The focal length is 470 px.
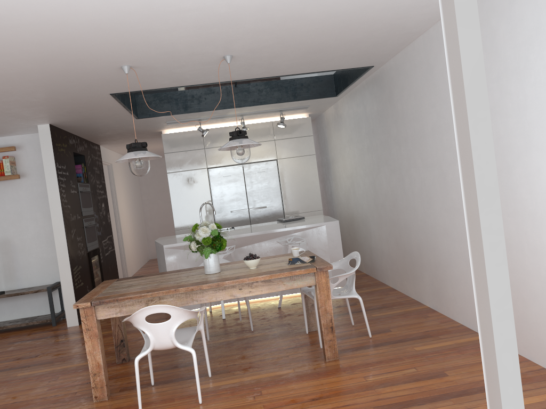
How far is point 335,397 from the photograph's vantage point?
9.85 ft

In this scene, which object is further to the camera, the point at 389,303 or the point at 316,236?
the point at 316,236

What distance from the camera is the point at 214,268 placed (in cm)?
387

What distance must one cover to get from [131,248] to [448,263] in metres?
7.18

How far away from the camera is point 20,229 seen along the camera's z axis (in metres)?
6.27

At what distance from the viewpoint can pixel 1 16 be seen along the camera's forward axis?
2.62 m

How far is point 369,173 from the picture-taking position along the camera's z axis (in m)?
5.92

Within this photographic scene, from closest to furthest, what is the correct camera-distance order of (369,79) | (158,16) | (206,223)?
1. (158,16)
2. (206,223)
3. (369,79)

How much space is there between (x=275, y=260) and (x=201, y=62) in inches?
71.6

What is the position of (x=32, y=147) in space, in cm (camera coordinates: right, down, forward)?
(-319, -75, 626)

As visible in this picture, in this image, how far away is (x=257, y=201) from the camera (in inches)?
300

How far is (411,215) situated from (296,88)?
2.57 metres

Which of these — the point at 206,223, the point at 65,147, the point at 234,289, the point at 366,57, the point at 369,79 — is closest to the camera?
the point at 234,289

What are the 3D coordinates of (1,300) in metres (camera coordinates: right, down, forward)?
(-3.60, 1.27, 6.26)

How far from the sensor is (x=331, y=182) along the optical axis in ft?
26.0

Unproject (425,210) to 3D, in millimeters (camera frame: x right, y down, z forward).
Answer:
(1439, 58, 4453)

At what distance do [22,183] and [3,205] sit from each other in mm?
368

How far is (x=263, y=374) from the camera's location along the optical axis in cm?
352

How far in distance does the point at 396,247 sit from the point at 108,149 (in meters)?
5.91

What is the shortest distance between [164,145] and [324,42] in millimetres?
4113

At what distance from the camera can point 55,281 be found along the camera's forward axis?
20.8ft

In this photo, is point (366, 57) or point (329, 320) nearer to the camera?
point (329, 320)

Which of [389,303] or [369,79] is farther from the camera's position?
[369,79]
